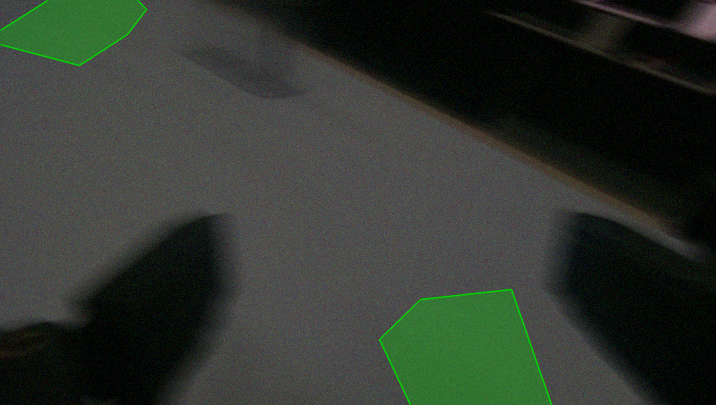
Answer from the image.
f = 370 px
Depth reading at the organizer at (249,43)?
Depth: 33.9cm.

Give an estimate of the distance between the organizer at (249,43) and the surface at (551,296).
My estimate is 32.5cm.

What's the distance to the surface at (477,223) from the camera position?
Roughly 28.5cm from the viewpoint.

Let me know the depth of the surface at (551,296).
24.1cm, roughly.

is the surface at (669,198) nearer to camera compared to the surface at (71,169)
No

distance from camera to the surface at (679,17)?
Estimated at 123.6cm.

